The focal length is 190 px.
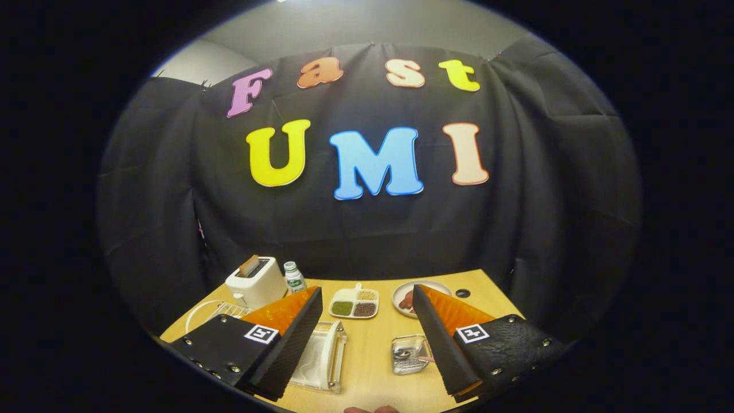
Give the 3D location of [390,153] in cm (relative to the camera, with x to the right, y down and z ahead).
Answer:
(7.0, -26.5, 68.0)

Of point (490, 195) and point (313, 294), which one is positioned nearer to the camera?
point (313, 294)

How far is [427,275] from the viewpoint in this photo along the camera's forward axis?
0.772 metres

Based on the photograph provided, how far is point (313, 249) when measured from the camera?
75.8 cm

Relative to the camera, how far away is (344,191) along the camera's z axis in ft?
2.333

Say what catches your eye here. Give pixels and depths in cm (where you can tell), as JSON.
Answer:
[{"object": "small clear basket", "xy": [408, 354]}, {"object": "wire dish rack", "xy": [229, 310]}, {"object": "white plate", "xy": [202, 313]}, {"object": "worktop", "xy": [370, 355]}, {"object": "clear lidded box", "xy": [320, 358]}, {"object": "white toaster", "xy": [255, 282], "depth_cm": 42.9}]

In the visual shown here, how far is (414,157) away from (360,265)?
552mm

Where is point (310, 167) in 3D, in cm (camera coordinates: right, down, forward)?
(-24.3, -20.9, 69.1)

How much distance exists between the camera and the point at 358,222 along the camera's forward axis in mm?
734

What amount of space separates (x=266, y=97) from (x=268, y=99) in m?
0.026

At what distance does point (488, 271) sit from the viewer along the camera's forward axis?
75.5cm

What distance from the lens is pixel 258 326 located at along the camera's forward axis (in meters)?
0.065

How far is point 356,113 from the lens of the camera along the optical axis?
64.6cm

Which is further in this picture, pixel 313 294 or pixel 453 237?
pixel 453 237

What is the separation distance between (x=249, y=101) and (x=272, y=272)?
0.913 metres

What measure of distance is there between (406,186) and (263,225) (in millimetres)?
641

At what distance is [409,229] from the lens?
2.415 ft
